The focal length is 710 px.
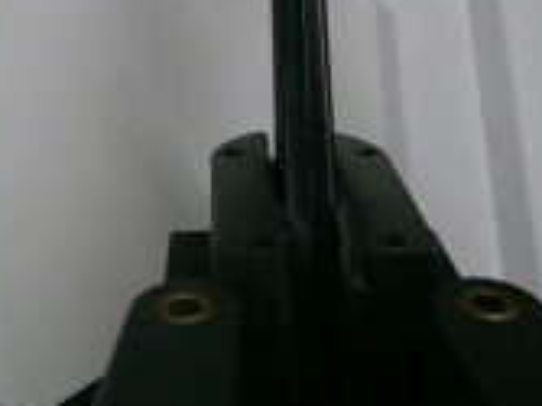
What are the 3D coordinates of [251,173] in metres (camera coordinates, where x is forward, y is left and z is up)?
(0.098, 0.003, 0.004)

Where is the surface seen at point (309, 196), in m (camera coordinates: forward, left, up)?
(0.091, -0.005, 0.001)

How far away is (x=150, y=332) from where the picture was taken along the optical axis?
0.069 metres

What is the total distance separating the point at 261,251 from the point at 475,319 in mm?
23

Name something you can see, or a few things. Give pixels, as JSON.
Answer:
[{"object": "lid", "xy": [30, 79]}]

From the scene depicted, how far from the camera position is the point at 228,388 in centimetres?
6.2

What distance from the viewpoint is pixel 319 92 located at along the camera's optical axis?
0.093 metres

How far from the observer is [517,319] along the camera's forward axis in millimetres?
72

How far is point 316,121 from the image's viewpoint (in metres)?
0.093

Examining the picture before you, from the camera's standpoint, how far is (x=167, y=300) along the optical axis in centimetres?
7.4

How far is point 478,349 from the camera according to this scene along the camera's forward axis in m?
0.068

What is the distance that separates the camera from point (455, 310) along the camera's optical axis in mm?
73
